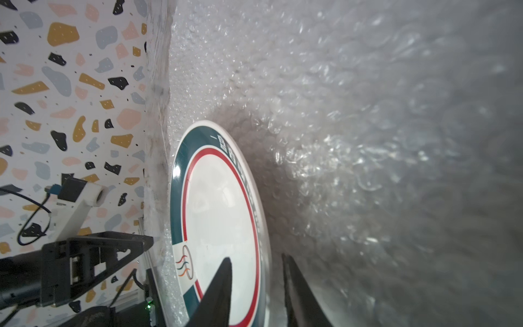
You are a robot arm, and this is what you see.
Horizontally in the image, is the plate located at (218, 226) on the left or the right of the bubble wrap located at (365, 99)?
left
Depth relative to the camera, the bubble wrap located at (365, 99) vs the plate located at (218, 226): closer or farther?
closer
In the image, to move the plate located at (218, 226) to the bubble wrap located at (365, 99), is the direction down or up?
up
